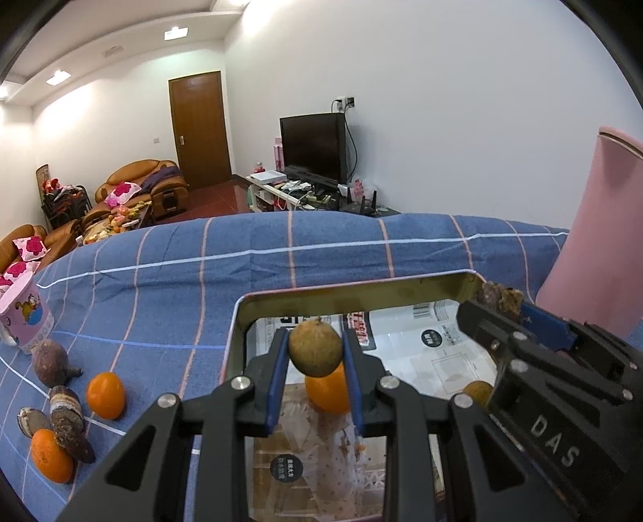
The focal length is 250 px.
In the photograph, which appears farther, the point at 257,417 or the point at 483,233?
the point at 483,233

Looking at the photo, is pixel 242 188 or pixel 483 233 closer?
pixel 483 233

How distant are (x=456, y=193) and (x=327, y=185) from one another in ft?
2.573

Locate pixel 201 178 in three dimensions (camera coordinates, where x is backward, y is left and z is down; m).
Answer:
(-3.638, 1.917, -1.626)

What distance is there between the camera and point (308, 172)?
1.685 meters

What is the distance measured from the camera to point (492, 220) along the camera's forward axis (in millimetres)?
235

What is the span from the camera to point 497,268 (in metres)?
0.212

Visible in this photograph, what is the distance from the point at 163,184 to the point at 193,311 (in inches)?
122.72

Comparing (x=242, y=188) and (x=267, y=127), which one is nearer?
(x=267, y=127)

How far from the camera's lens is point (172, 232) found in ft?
0.796

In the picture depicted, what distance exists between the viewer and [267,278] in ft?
0.725

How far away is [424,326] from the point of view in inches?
7.71

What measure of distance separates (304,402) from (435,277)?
140 mm

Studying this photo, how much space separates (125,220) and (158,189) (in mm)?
1298

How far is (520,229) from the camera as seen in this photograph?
22.6 centimetres

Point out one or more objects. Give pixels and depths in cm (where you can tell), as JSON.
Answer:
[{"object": "orange", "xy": [328, 392], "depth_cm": 13.1}, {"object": "pink printed cup", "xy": [26, 317]}, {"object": "small round tan-brown fruit", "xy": [316, 347], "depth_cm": 10.5}, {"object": "tall pink container", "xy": [591, 249]}, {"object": "blue checked cloth", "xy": [181, 281], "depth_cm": 22.2}, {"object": "metal tray", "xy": [237, 321], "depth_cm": 16.0}]

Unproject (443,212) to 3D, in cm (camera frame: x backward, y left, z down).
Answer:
(-104.8, -62.2, -30.3)

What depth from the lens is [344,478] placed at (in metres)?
0.104
